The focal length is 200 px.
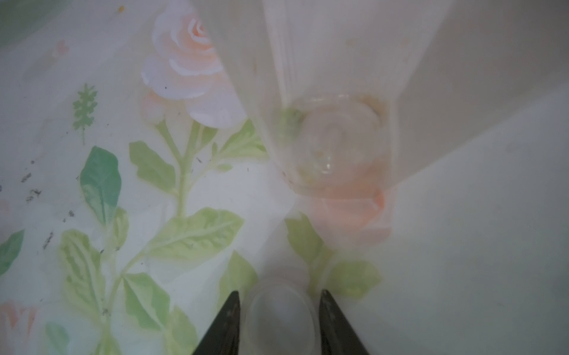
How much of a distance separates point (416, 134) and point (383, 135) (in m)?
0.016

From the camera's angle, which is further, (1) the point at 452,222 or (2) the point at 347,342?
(1) the point at 452,222

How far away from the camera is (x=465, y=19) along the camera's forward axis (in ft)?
0.378

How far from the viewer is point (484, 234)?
0.093 meters

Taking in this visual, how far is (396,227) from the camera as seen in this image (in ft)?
0.325

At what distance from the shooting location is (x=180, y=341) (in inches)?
4.14

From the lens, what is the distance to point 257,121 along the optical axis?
123 millimetres

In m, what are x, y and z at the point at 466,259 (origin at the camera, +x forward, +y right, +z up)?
(0.092, 0.087, -0.032)

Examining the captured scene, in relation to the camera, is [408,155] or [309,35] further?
[309,35]

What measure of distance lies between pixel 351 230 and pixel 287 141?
2.28 inches

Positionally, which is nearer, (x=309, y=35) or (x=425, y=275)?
(x=425, y=275)

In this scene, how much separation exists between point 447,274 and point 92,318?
191 mm

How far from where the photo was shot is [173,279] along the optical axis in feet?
0.369

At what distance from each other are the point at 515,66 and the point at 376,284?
0.428 feet

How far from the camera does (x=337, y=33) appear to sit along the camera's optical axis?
0.415ft

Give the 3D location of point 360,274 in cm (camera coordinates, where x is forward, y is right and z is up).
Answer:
(9.8, 4.0, -4.1)

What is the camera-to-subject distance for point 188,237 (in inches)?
4.57

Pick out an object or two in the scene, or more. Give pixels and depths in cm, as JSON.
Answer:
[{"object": "bottle cap", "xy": [279, 323], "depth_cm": 9.8}]
